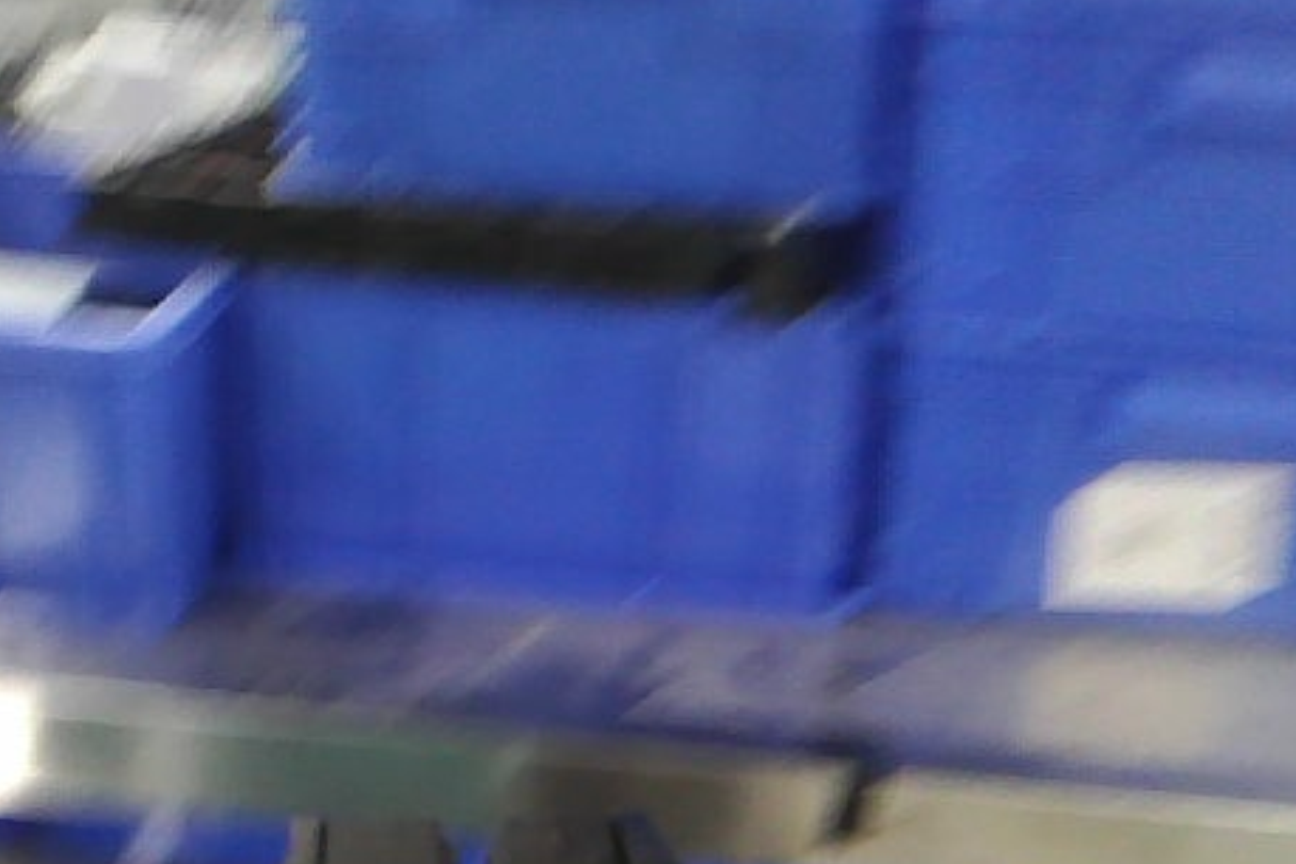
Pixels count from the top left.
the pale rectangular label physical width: 3 inches
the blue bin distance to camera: 25 inches
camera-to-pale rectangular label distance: 28 inches
